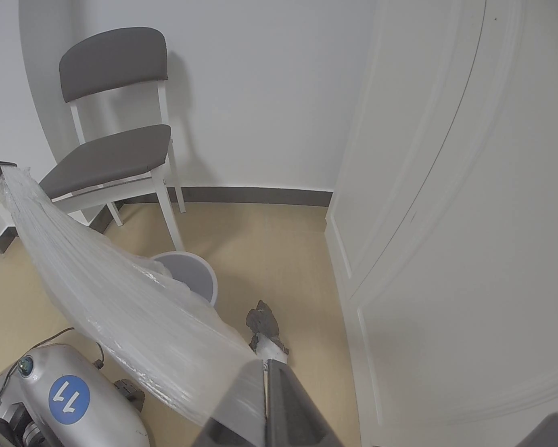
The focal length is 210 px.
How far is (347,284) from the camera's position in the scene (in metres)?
0.614

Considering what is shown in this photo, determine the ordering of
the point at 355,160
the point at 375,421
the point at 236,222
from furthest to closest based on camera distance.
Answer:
the point at 236,222, the point at 355,160, the point at 375,421

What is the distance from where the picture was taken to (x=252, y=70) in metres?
0.690

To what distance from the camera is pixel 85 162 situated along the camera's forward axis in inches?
17.06

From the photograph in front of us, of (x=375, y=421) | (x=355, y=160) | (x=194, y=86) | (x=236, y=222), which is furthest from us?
(x=236, y=222)

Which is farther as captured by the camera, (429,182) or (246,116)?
(246,116)

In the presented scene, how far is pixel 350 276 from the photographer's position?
60.8 cm

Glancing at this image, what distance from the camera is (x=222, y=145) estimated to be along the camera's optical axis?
0.880 metres

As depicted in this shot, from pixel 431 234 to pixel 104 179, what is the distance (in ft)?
2.190

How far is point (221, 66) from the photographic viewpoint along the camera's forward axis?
668 mm

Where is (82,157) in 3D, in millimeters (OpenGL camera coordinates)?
(-574, 222, -461)

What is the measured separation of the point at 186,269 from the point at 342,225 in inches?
20.17

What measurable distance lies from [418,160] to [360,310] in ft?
1.278

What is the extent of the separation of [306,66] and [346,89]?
176mm

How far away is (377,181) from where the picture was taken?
1.608ft

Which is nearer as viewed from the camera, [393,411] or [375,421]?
[393,411]

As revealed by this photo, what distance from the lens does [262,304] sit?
1.844 ft

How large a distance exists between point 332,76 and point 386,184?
53.8 centimetres

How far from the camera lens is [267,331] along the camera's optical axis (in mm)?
499

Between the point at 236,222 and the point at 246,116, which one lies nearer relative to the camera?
the point at 246,116

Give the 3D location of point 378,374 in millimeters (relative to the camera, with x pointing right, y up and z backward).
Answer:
(233, -329, -371)

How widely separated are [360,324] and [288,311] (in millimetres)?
243

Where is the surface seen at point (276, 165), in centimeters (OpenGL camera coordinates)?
(-0.9, 26.7, -95.9)
